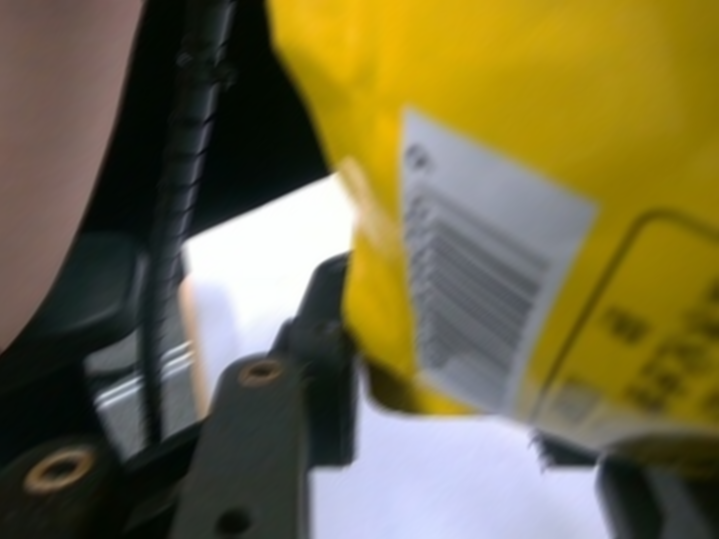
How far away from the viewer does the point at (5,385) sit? 24.2 centimetres from the camera.
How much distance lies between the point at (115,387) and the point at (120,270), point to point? Best guess: 107.2 centimetres.
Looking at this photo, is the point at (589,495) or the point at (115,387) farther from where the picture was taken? The point at (115,387).
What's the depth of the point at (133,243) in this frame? About 29.4 centimetres.
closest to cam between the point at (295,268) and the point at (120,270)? The closer one is the point at (120,270).
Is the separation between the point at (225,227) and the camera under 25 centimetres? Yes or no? No
